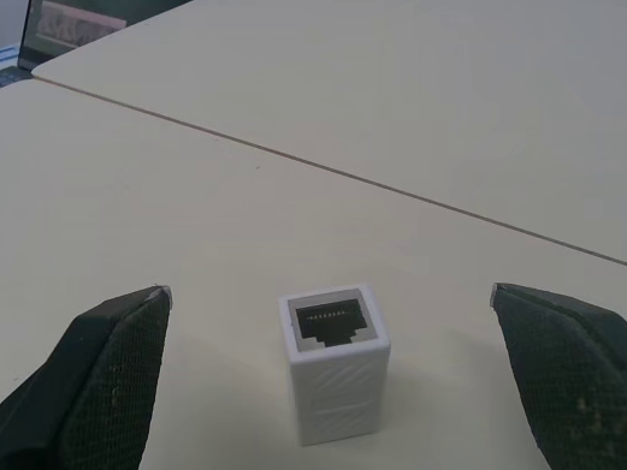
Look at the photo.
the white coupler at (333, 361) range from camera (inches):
4
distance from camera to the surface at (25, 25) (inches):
32
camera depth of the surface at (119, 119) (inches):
9
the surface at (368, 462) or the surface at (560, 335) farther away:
surface at (368, 462)
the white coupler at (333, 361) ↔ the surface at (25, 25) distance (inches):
38
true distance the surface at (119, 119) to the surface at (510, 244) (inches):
8
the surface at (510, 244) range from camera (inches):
7
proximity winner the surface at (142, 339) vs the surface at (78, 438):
surface at (78, 438)
